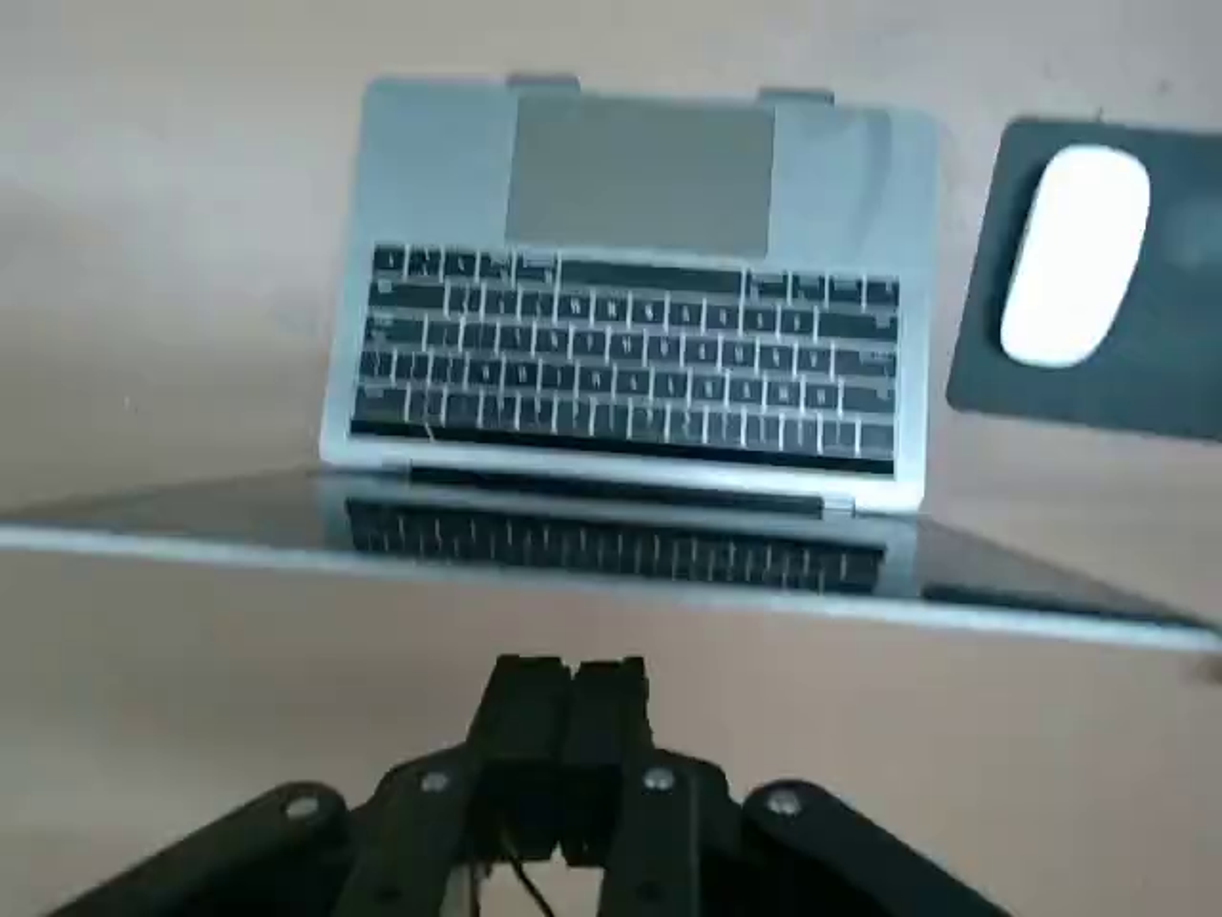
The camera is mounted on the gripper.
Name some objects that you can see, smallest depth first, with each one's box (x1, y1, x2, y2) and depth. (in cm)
1. silver laptop: [321, 78, 936, 512], 38.1 cm
2. white computer mouse: [1001, 145, 1149, 369], 39.0 cm
3. dark gray mouse pad: [947, 118, 1222, 439], 42.2 cm

